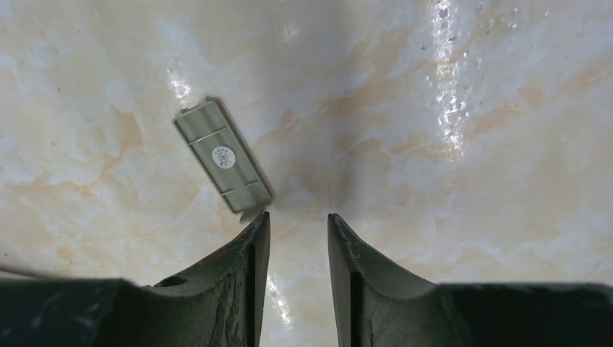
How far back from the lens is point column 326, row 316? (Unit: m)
0.194m, roughly.

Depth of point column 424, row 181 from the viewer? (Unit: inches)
The depth is 5.5in.

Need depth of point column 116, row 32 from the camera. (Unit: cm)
12.5cm.

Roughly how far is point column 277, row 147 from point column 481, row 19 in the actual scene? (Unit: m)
~0.091m

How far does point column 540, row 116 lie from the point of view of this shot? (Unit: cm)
The camera is 12.0cm from point column 540, row 116.

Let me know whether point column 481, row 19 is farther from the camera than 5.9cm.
Yep.

